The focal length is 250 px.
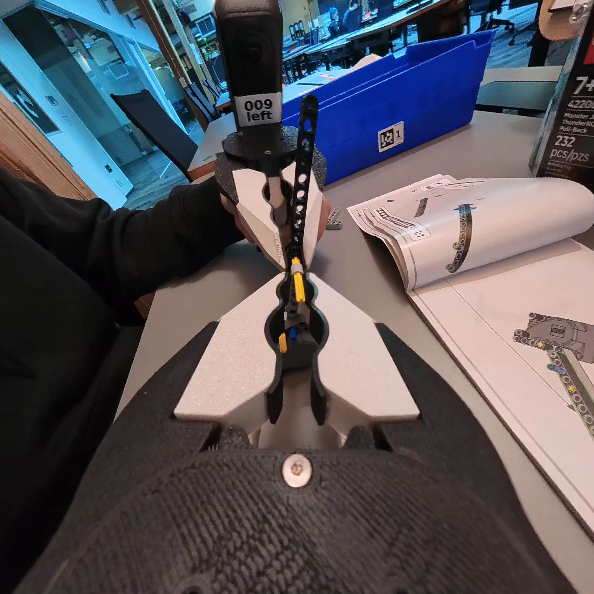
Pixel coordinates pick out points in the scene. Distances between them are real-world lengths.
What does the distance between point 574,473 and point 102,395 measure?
35.5 centimetres

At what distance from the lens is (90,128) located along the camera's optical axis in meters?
4.15

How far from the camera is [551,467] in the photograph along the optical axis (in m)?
0.12

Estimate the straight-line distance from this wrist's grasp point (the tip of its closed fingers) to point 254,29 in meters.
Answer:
0.16

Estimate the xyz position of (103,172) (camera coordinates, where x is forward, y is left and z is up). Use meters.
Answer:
(4.031, 3.125, 2.009)

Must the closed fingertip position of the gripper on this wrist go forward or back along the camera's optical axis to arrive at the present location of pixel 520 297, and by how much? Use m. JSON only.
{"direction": "forward", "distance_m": 0.022}

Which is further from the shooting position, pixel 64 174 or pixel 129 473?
pixel 64 174

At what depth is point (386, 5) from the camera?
132.32 inches

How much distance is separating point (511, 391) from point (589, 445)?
0.03m

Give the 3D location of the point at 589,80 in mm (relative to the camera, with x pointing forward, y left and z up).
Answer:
(163, -192, 142)

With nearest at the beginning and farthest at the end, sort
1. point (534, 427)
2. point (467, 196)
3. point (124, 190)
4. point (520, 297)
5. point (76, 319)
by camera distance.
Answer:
point (534, 427), point (520, 297), point (467, 196), point (76, 319), point (124, 190)

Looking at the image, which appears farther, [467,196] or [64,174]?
[64,174]

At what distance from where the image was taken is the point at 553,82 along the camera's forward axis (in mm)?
400

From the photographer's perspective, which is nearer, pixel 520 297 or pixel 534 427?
pixel 534 427

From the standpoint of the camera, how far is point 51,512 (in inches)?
7.63

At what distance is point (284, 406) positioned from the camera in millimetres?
178

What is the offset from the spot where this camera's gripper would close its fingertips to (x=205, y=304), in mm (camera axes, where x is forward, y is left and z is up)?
(141, 108, -23)

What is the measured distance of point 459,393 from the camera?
14.9cm

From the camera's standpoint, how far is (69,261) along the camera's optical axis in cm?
31.6

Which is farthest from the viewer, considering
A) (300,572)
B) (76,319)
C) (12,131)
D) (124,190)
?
(124,190)

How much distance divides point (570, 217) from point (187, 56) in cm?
642.0

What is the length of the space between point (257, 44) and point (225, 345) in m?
0.21

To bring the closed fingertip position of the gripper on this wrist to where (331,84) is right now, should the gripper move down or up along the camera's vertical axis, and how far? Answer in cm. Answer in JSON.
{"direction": "up", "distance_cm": 39.9}

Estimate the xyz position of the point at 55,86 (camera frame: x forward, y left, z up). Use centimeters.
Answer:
(377.7, 366.4, 319.1)

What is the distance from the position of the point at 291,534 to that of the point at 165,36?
18.752 ft

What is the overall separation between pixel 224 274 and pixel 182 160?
105.6 cm

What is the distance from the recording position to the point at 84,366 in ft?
0.85
